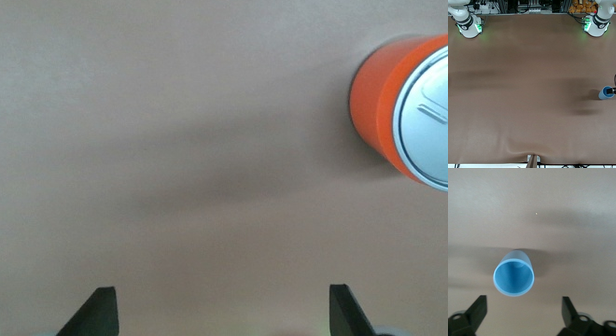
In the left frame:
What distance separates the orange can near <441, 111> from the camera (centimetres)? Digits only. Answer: 37.1
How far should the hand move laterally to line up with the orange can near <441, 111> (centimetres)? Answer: right by 21.4
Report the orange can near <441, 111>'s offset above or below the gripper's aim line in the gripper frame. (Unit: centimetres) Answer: up by 8.4
